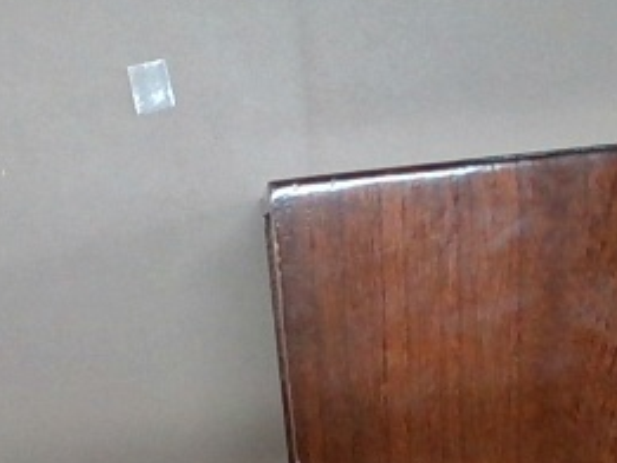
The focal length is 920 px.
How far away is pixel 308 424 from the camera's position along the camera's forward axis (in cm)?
36.0

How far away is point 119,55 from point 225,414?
0.230m

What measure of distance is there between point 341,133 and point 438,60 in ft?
0.237

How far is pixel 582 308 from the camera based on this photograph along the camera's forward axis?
1.210ft

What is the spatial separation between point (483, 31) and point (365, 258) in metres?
0.264

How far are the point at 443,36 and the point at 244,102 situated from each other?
0.410 feet

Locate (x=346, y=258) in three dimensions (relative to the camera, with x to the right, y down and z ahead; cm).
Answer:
(1.4, 1.1, 36.1)

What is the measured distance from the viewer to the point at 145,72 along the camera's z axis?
561 mm

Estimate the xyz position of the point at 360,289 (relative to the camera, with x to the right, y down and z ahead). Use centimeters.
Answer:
(2.0, 2.3, 36.1)

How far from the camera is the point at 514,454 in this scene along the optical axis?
36.7 cm

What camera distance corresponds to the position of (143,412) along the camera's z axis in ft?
1.840

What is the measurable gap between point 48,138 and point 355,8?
0.660 feet

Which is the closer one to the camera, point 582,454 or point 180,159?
point 582,454

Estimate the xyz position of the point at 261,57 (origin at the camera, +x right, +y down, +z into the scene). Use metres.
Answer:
(-0.030, -0.103, 0.567)

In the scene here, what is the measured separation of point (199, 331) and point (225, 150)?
113 mm

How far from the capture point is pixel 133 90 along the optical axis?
0.560 metres

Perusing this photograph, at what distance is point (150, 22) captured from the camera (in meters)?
0.561

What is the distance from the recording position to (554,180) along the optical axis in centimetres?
36.8

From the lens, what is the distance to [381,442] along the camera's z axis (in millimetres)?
362

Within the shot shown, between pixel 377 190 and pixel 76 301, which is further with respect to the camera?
pixel 76 301
